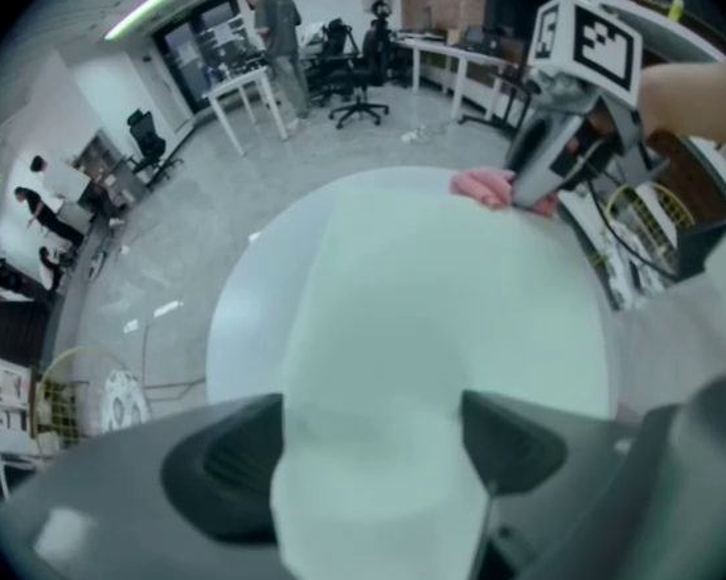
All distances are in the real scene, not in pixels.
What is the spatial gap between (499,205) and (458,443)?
180 millimetres

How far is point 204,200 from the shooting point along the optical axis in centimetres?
145.8

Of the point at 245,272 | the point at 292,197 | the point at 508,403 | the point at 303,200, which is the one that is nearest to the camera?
the point at 508,403

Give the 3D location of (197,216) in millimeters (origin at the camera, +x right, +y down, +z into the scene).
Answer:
(-1383, -626, 1371)

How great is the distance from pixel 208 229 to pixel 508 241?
174.9 centimetres

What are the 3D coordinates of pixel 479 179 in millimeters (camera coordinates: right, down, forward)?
(103, -101, 151)

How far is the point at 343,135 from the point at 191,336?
197.4 centimetres

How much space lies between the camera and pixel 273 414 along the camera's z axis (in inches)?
2.77

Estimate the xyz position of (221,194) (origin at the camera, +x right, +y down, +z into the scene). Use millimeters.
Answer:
(-1205, -813, 1434)

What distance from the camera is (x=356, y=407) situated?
9.2 cm

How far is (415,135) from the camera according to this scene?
1464mm

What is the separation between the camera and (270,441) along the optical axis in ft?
0.207

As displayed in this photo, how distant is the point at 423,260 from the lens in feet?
0.390

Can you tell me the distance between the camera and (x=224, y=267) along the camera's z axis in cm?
108.2

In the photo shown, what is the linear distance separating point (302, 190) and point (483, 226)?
1402 millimetres

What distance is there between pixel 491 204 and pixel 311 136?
2167mm

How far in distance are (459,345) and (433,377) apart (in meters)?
0.023

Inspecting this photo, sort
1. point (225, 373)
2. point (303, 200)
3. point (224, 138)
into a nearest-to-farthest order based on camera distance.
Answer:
point (225, 373)
point (303, 200)
point (224, 138)

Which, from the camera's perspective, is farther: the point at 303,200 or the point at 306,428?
the point at 303,200

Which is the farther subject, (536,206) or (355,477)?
(536,206)

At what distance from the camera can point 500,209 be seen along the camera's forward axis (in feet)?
0.481

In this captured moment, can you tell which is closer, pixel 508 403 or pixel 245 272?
pixel 508 403

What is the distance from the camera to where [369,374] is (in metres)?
0.098
